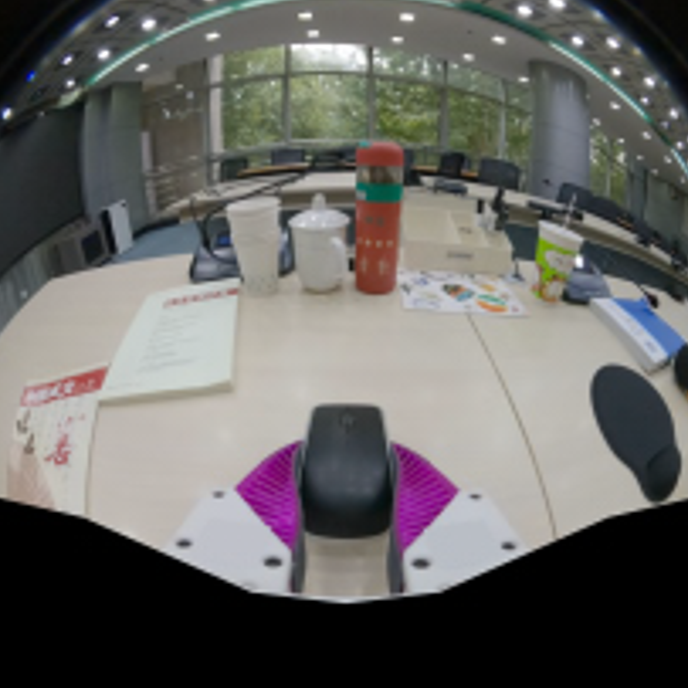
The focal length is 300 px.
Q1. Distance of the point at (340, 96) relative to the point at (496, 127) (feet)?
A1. 10 feet.

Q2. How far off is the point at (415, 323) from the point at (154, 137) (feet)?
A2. 19 feet.

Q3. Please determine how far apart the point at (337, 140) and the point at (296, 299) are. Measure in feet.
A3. 17 feet.

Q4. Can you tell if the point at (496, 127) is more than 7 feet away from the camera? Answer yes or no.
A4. Yes.

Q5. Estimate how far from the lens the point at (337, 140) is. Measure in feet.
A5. 14 feet.

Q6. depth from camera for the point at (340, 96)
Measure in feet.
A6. 12 feet.

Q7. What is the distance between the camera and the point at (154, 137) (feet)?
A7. 11 feet.

